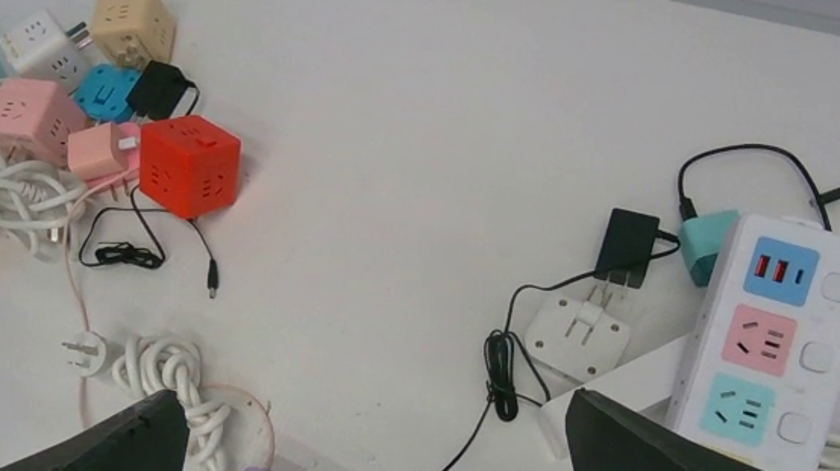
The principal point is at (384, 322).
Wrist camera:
Assuming the axes x right, y down, z forward, what is the location of the plug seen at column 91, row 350 in meters relative to the camera?
(-0.218, 0.021, 0.487)
